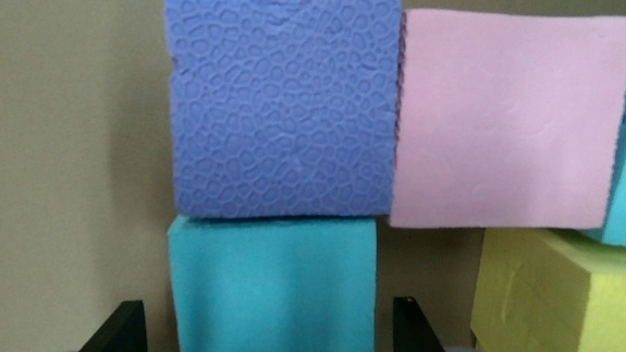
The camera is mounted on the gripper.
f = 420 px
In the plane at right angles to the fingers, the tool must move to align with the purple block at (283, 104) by 0.01 m to the right and 0.08 m up.
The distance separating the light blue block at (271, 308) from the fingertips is 0.04 m.
